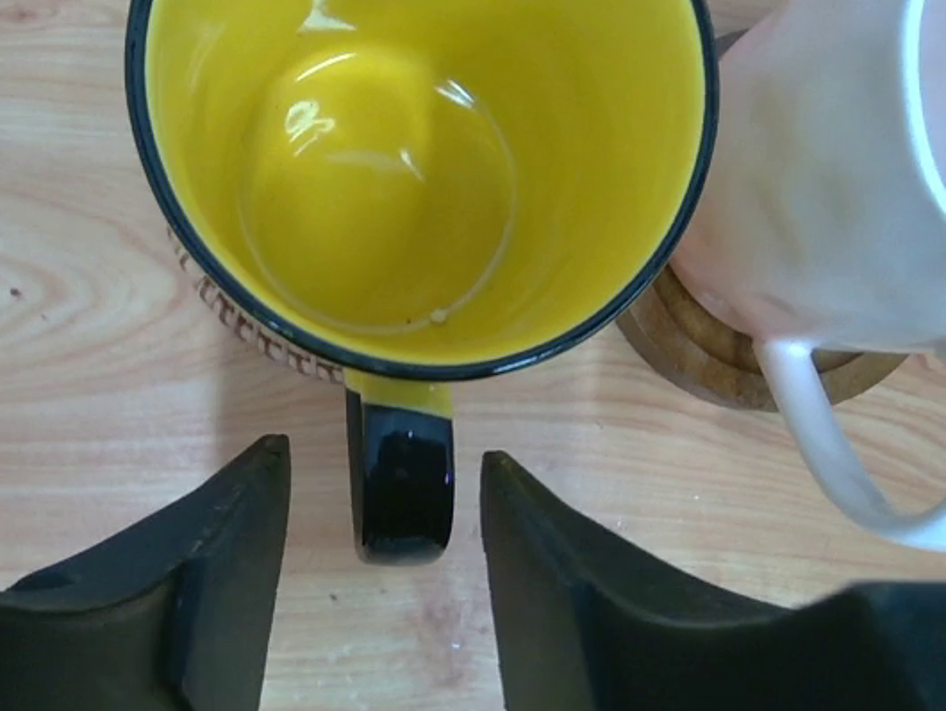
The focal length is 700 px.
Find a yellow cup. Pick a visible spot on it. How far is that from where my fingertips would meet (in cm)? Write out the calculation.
Where the fingertips would meet: pixel (382, 459), depth ≈ 14.9 cm
Yellow cup: pixel (429, 150), depth ≈ 18.0 cm
Forward = object depth − fingertip depth = 18.0 − 14.9 = 3.1 cm
Right of the fingertips ≈ 1.2 cm
Down from the fingertips ≈ -7.6 cm
Distance = √(forward² + right² + down²) = √(3.1² + 1.2² + (-7.6)²) = 8.3 cm
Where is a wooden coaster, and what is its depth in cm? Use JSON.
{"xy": [682, 340], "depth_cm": 19.4}
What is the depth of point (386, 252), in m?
0.185
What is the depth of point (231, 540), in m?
0.096
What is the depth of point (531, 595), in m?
0.094
